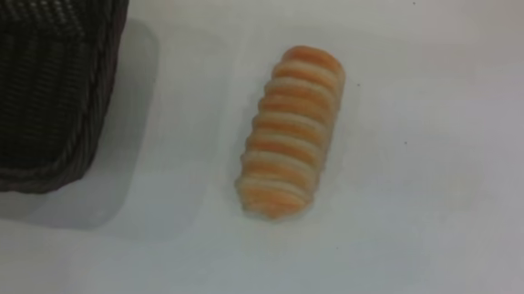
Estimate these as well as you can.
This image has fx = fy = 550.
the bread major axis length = 14 centimeters
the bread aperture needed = 6 centimeters
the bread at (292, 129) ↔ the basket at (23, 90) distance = 23 centimeters
